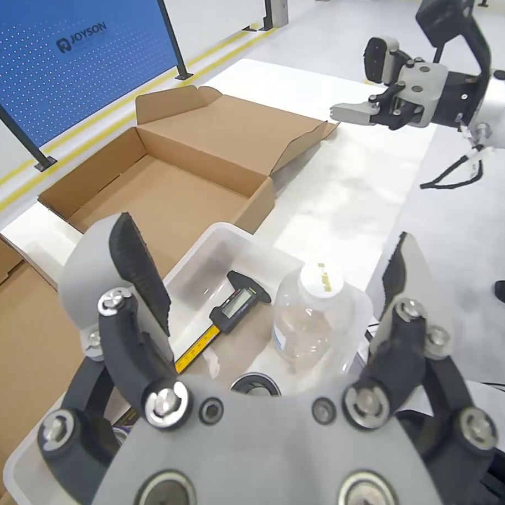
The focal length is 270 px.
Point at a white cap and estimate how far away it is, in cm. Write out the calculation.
Pixel: (321, 282)
Opposite edges: (312, 307), (327, 263)
Apparent span = √((327 - 312)² + (307 - 263)²) = 46 px
Real span ≈ 3.1 cm
Depth = focal length × real span / apparent span = 270 × 3.1 / 46 = 18.2 cm
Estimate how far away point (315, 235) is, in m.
0.416
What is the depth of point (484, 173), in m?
1.458
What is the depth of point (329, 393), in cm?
6.2
